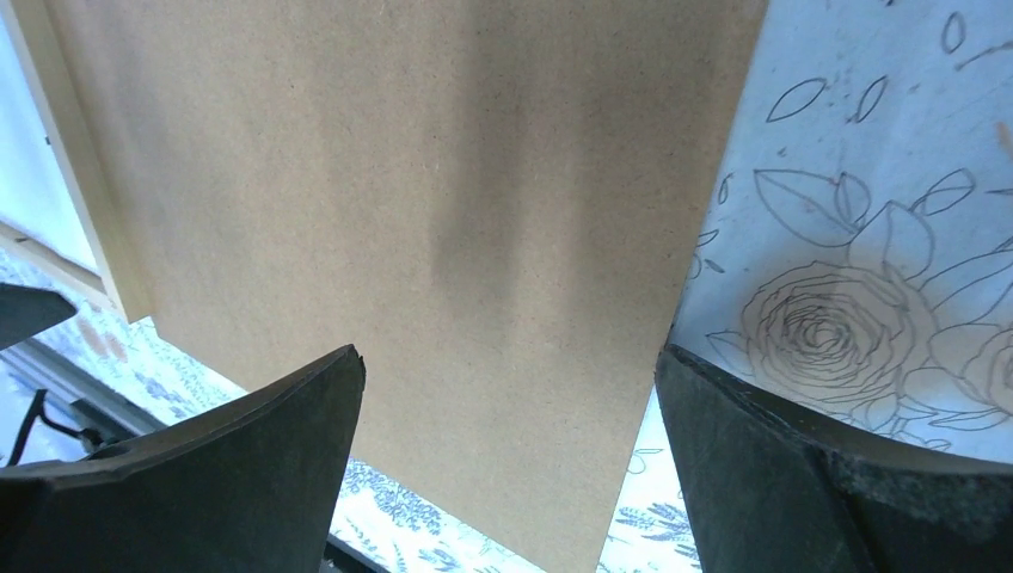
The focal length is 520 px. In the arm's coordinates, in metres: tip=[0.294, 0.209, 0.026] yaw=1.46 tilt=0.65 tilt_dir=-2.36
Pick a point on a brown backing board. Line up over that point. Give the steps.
Brown backing board: pixel (410, 172)
Spot straight below the gripper: (544, 321)
Offset right in the picture ≈ -0.049 m
Offset up in the picture ≈ 0.043 m
Picture right, in the arm's axes = (cos(yaw), sin(yaw)) = (cos(1.46), sin(1.46)) = (0.111, 0.994)
Picture up, in the arm's axes = (-sin(yaw), cos(yaw)) = (-0.994, 0.111)
Move = offset right × picture right + offset up × picture up = -0.049 × (0.111, 0.994) + 0.043 × (-0.994, 0.111) = (-0.048, -0.044) m
New position = tip + move = (0.294, 0.209) + (-0.048, -0.044) = (0.246, 0.165) m
Length of the move = √((-0.048)² + (-0.044)²) = 0.065 m
Lined up before the move (within 0.02 m)? 0.065 ≥ 0.02, so no
